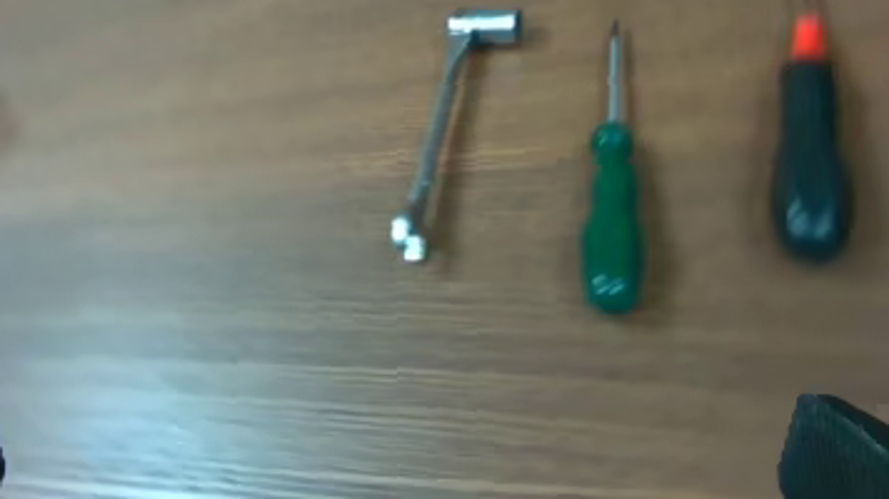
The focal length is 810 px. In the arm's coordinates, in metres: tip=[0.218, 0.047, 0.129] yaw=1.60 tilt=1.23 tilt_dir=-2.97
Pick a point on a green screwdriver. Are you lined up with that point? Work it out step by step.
Green screwdriver: pixel (610, 250)
Going straight down, the gripper lands: below the picture
Offset right in the picture ≈ 0.021 m
Offset up in the picture ≈ 0.105 m
Picture right, in the arm's axes = (cos(yaw), sin(yaw)) = (cos(1.60), sin(1.60)) = (-0.029, 1.000)
Picture up, in the arm's axes = (-sin(yaw), cos(yaw)) = (-1.000, -0.029)
Move = offset right × picture right + offset up × picture up = 0.021 × (-0.029, 1.000) + 0.105 × (-1.000, -0.029) = (-0.106, 0.018) m
New position = tip + move = (0.218, 0.047) + (-0.106, 0.018) = (0.112, 0.065) m
Distance to move = √((-0.106)² + 0.018²) = 0.108 m
Lined up (within 0.02 m)? 0.108 ≥ 0.02, so no
